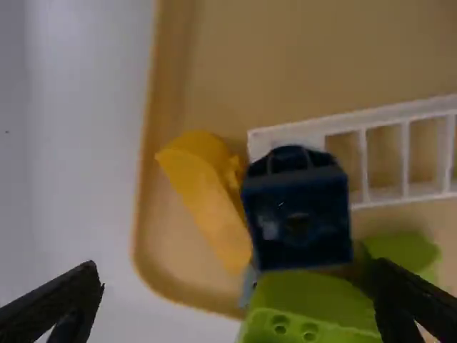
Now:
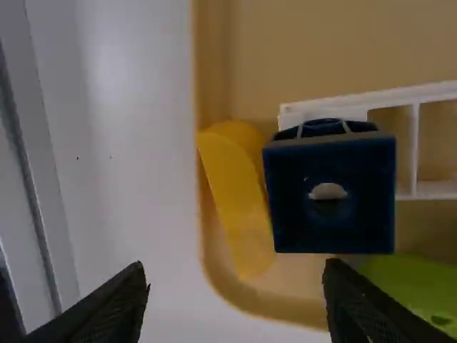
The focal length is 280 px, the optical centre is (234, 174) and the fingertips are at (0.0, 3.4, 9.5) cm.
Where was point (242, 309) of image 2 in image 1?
[165, 297]
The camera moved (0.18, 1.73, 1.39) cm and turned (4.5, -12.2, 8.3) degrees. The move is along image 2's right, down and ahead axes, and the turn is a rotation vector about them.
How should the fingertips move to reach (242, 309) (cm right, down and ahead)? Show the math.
In image 1: (165, 297)
Lens distortion: small
Corrected for the turn = (165, 297) rotated by (-4.5, 12.2, -8.3) degrees = (245, 326)
Shift in y = 326 - 309 = 17 px
Pixels from centre = 326 - 174 = 152 px
Depth = (focal length * move down - pixels from centre * move ahead) / shift = (280 * 1.73 - 152 * 1.39) / 17 = (484.4 - 211.28) / 17 = 273.12 / 17 = 16.1 cm
Right of the camera = (x - centre x) * depth / focal length = (242 - 234) * 16.1 / 280 = 0.5 cm
Down from the camera = (y - centre y) * depth / focal length = (309 - 174) * 16.1 / 280 = 7.8 cm
Offset = (right, down, depth) - fingertips = (0.5, 7.8, 16.1) - (0.0, 3.4, 9.5) = (0.5, 4.4, 6.6) cm
Would the fingertips close on that exact spot? no
